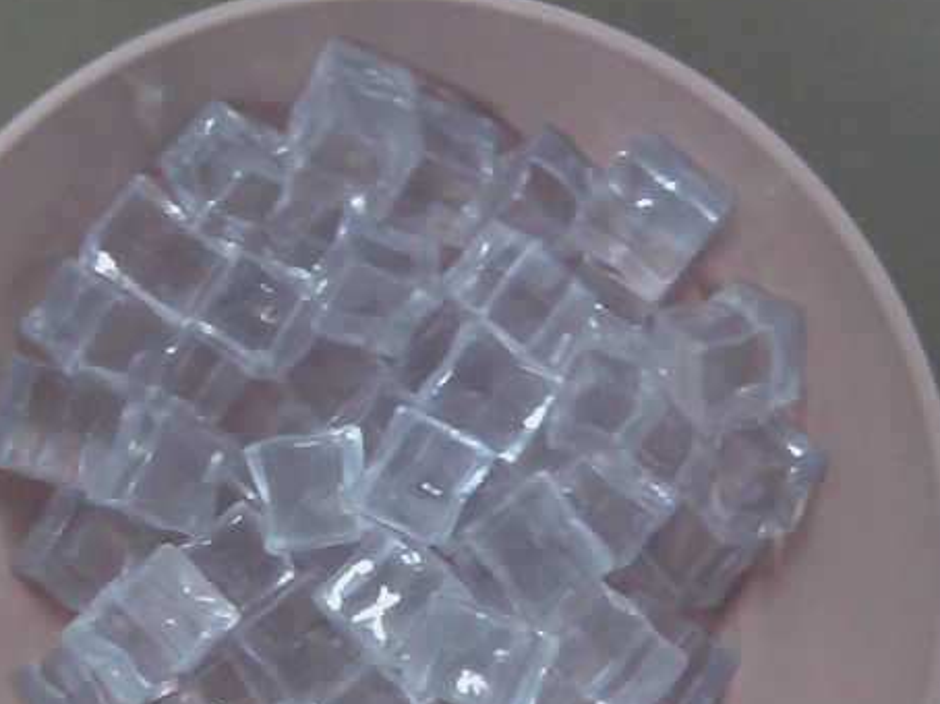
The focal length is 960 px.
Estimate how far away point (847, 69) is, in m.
0.271
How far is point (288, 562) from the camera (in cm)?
20.5
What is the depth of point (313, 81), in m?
0.187
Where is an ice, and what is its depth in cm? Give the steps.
Pixel: (307, 473)
Edge pixels: (301, 434), (319, 547)
Apparent size = sqrt((319 - 301)**2 + (547 - 434)**2) = 114 px
Actual size ~ 2.4 cm
Distance from the camera = focal length * actual size / apparent size = 960 * 2.4 / 114 = 20.2 cm
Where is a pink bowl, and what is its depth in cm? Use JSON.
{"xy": [841, 624], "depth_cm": 19.5}
